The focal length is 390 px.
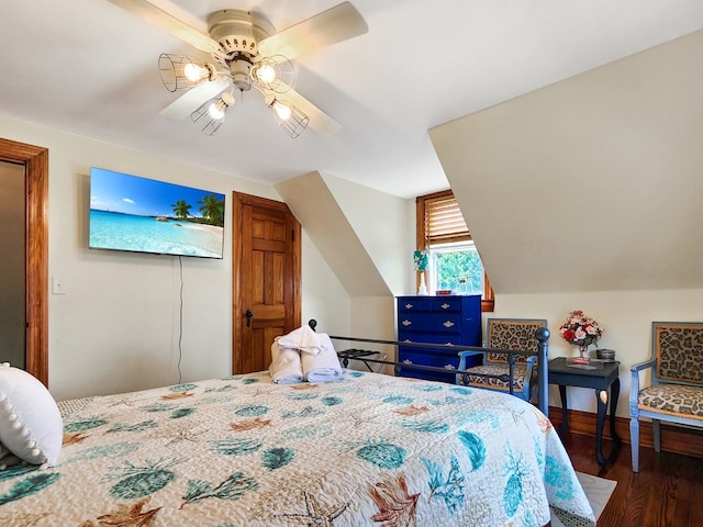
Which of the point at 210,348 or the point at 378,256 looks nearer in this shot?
the point at 210,348

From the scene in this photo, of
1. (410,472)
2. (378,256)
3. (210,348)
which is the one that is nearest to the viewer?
(410,472)

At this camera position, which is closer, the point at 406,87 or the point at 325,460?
the point at 325,460

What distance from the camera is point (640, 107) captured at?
82.6 inches

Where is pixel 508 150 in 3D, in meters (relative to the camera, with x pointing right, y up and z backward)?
(1.05, 0.76, -2.60)

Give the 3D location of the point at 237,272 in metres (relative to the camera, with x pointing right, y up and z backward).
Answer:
(-1.07, -0.09, -3.63)

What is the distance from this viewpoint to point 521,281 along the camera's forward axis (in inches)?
137

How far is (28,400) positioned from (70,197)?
2.15 metres

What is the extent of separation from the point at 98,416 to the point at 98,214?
1660 millimetres

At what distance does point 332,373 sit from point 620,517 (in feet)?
5.31

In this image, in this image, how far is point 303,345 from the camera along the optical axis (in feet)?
7.30

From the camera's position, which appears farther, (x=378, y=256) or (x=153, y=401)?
(x=378, y=256)

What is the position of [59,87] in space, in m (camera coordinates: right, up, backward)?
(-1.60, 0.97, -2.13)

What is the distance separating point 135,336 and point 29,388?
2044 mm

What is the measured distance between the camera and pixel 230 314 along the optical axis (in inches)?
141

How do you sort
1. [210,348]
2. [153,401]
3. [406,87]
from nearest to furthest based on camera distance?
[153,401], [406,87], [210,348]

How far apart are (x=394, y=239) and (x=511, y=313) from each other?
4.89 feet

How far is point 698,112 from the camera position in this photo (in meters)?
2.02

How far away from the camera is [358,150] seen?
3086 millimetres

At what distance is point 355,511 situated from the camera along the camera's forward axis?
2.96ft

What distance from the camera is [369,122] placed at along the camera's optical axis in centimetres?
257

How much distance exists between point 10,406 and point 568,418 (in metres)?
3.61

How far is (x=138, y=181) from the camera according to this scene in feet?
9.36
